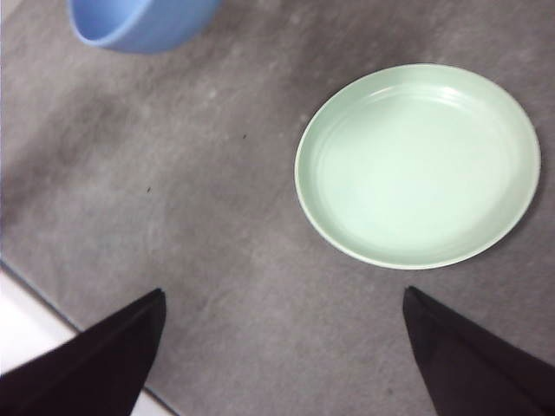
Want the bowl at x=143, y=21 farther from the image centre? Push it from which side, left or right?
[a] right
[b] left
a
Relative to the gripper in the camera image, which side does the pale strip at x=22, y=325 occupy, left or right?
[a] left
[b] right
a
